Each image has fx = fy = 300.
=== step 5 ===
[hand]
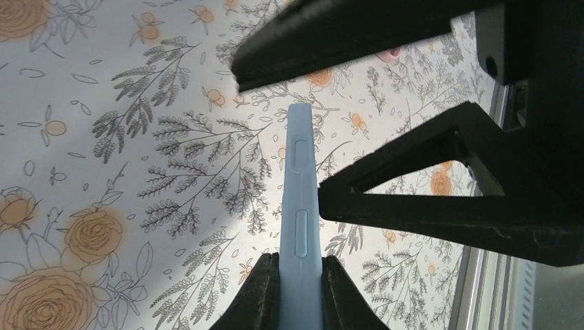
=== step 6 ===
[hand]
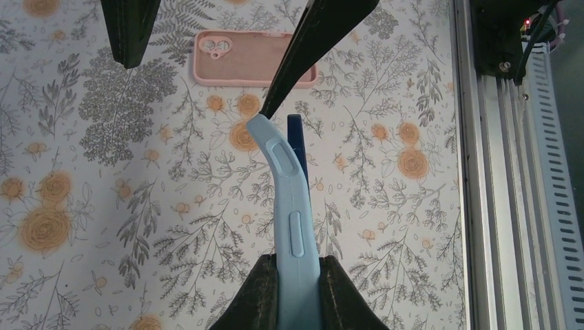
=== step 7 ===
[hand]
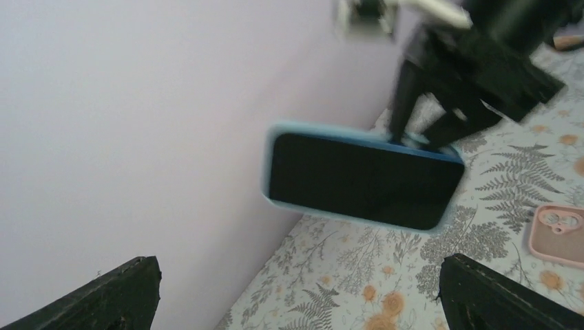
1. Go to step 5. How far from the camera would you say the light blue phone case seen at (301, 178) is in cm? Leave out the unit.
10.6
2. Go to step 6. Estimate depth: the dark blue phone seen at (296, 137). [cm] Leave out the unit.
13.6
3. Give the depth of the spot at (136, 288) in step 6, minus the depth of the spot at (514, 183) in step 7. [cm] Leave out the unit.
-15.1
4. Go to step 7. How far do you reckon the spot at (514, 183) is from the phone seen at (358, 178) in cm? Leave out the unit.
34.6
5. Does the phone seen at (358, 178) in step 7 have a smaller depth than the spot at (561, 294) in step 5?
Yes.
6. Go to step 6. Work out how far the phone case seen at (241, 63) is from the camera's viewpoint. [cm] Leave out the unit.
37.4
